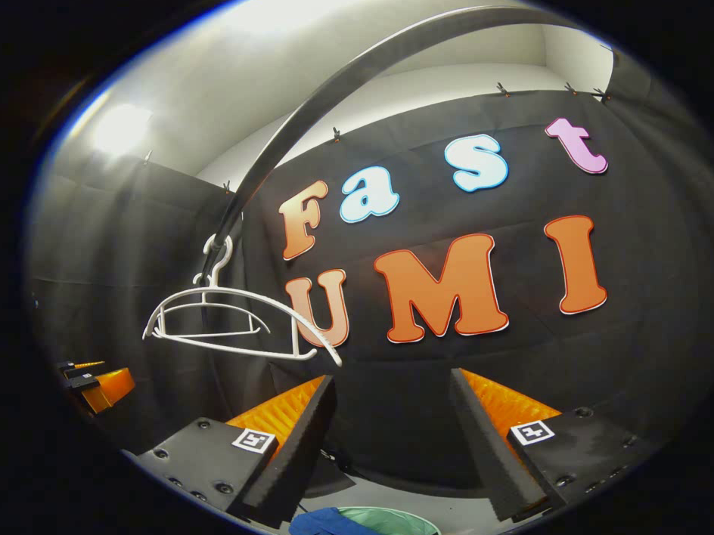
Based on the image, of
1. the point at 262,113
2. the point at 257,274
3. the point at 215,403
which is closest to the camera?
the point at 215,403

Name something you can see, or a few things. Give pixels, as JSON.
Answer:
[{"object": "green hamper", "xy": [402, 515]}]

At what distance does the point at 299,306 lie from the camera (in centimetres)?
93.3

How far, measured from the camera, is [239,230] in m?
1.195

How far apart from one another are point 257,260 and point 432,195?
854 mm

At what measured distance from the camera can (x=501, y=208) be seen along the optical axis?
58.2 centimetres

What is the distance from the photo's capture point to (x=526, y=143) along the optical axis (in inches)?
22.59

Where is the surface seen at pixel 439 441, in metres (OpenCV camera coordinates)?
(0.255, 0.676, 0.585)

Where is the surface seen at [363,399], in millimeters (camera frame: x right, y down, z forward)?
(9, 537, 754)

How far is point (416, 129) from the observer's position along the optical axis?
830 mm

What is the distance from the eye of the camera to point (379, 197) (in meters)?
0.820

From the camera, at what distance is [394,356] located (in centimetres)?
69.4

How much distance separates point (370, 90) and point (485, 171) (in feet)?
5.526

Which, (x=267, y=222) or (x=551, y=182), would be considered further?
(x=267, y=222)

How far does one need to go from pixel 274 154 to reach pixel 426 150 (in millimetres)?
802

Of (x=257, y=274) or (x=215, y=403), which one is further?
(x=257, y=274)

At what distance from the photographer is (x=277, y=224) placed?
1.093 meters

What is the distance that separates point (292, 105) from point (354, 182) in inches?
78.73
